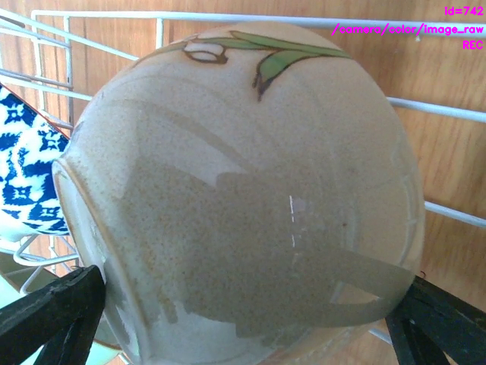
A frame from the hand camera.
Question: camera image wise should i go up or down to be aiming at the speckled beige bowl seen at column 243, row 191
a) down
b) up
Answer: b

